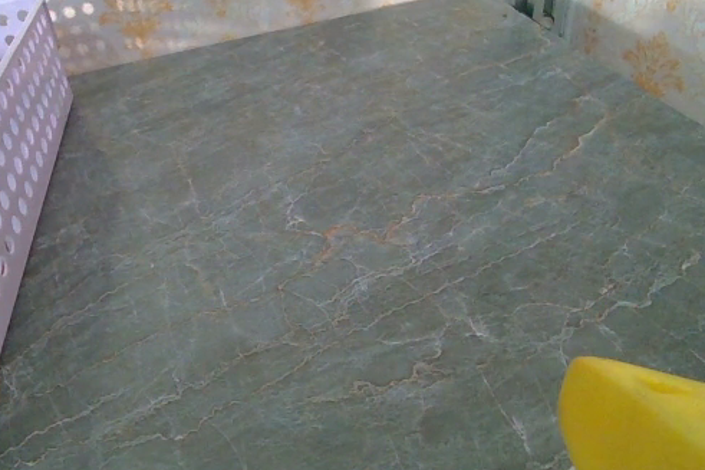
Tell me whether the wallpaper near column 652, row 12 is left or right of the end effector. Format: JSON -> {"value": "right"}
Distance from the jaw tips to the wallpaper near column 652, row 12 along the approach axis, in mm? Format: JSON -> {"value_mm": 334}
